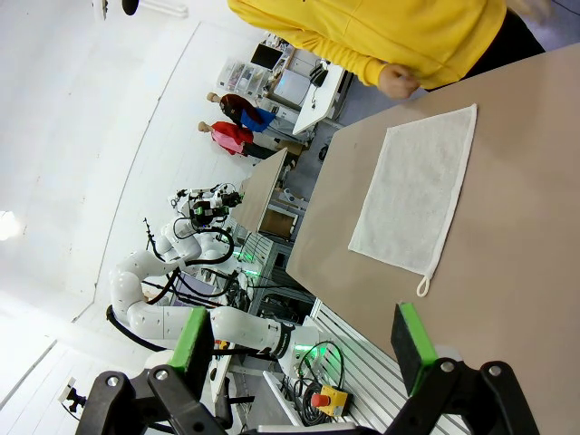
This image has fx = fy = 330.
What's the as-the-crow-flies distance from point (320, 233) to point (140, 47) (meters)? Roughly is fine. 4.98
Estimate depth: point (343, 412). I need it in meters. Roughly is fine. 0.82
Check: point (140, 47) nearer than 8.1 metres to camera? Yep.
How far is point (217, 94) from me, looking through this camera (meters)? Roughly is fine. 5.01
